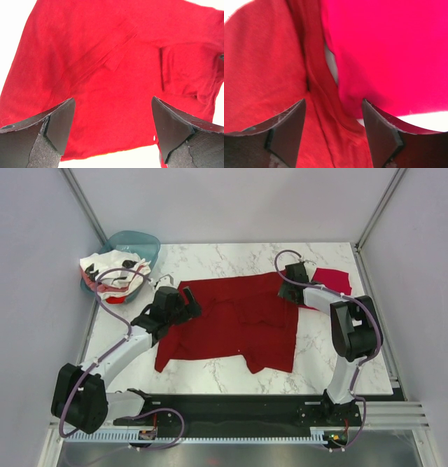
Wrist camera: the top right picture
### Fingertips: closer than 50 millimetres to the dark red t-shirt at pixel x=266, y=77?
no

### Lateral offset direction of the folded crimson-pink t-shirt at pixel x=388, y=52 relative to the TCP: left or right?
right

